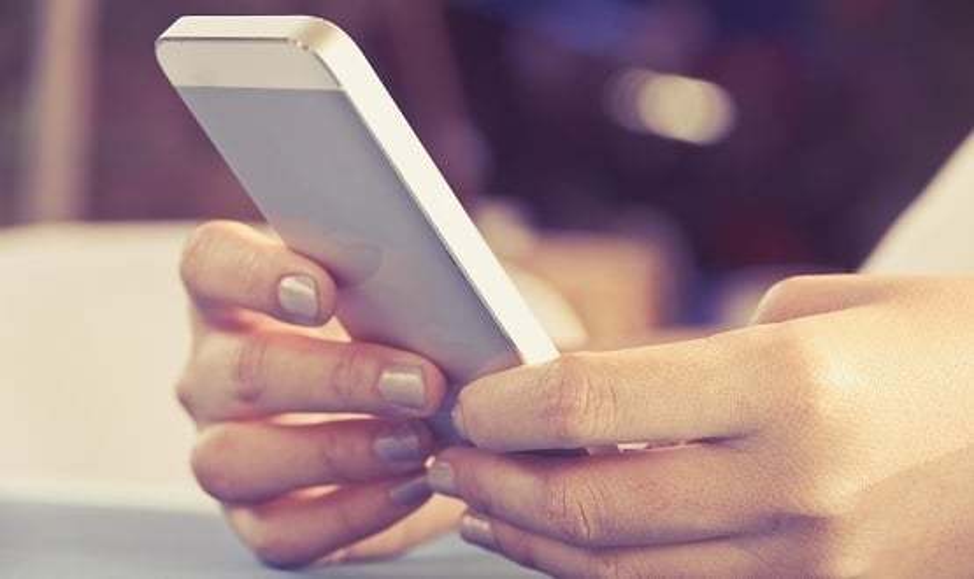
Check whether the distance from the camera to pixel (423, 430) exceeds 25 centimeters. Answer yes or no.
yes
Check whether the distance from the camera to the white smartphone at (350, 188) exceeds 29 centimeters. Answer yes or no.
yes
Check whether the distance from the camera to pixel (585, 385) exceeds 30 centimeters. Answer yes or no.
yes
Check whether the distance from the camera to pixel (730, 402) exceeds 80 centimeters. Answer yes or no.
no
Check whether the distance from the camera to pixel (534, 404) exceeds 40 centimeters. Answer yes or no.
yes
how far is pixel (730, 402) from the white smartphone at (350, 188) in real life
~0.085 meters
